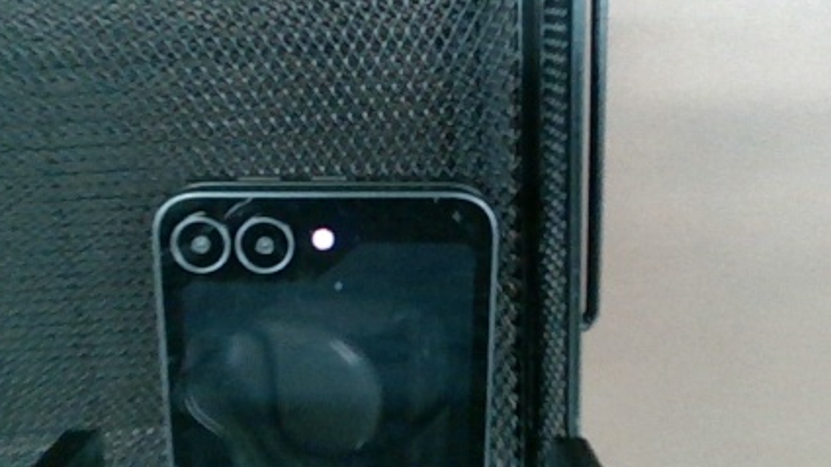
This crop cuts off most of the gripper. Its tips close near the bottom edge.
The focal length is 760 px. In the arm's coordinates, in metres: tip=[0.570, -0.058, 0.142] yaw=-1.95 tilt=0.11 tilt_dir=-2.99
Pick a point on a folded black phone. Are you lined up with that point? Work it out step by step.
Folded black phone: pixel (325, 362)
Going straight down, the gripper lands at: (334, 444)
Offset right in the picture ≈ -0.001 m
Offset up in the picture ≈ 0.020 m
Picture right, in the arm's axes = (cos(yaw), sin(yaw)) = (cos(-1.95), sin(-1.95)) = (-0.370, -0.929)
Picture up, in the arm's axes = (-sin(yaw), cos(yaw)) = (0.929, -0.370)
Move = offset right × picture right + offset up × picture up = -0.001 × (-0.370, -0.929) + 0.020 × (0.929, -0.370) = (0.019, -0.006) m
Target = tip + move = (0.570, -0.058) + (0.019, -0.006) = (0.589, -0.064) m
Length of the move = √(0.019² + (-0.006)²) = 0.01992 m
Lined up (within 0.02 m)? 0.01992 < 0.02, so yes
